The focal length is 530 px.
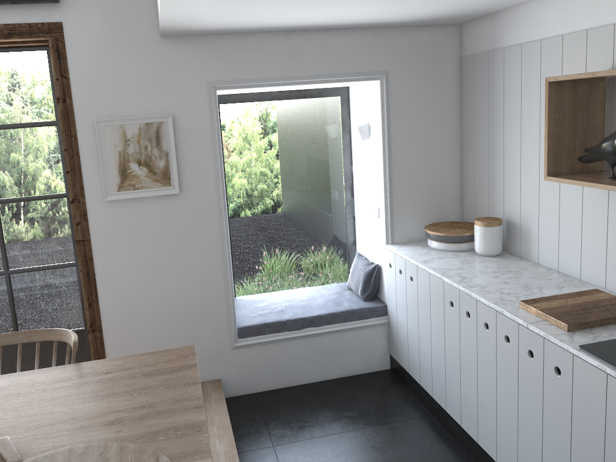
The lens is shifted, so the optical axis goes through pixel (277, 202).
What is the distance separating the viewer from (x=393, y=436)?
2.94 meters

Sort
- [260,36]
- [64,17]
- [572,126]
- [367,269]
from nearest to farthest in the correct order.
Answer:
1. [572,126]
2. [64,17]
3. [260,36]
4. [367,269]

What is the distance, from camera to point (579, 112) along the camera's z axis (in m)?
2.35

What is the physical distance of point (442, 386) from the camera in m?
2.95

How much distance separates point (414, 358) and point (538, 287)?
992 millimetres

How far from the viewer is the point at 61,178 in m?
3.20

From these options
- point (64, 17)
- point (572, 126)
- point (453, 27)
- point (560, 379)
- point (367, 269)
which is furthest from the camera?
point (367, 269)

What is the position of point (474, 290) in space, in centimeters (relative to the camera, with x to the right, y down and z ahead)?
(96, 43, 259)

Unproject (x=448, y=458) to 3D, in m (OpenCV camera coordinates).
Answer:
(0.88, 1.31, 2.73)

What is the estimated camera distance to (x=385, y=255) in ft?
11.7

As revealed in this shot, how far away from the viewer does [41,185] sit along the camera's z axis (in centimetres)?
318

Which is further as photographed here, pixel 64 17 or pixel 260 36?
pixel 260 36

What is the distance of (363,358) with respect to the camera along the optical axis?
3645 mm

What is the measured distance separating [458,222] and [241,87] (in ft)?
5.51

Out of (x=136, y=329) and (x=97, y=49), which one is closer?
(x=97, y=49)

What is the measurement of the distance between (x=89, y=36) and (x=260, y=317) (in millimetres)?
2030

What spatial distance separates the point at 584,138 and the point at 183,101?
210cm

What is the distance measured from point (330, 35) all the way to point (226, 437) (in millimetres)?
2389

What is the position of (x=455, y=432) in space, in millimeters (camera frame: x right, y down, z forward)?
(966, 1240, 2869)

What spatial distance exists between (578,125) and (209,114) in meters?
1.94

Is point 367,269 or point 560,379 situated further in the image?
point 367,269

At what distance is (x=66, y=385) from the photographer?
1.93m

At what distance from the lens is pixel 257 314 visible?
142 inches
